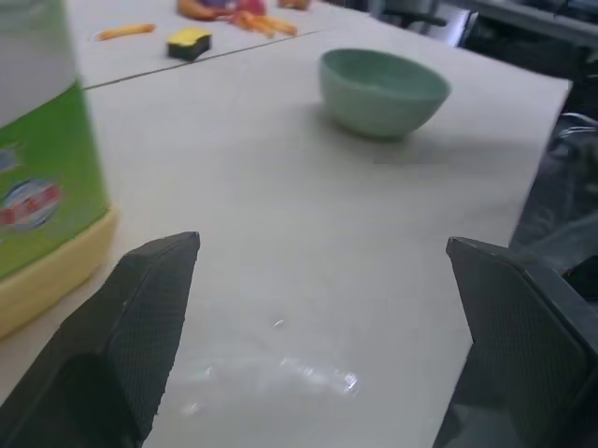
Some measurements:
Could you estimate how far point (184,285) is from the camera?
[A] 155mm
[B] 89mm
B
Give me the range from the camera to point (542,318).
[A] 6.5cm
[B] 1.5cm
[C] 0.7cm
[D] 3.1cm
A
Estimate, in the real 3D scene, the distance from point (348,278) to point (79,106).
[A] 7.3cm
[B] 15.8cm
B
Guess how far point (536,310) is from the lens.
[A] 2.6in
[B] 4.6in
A
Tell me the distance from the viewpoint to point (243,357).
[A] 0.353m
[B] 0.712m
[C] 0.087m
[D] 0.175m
D
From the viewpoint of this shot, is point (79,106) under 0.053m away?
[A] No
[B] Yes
A
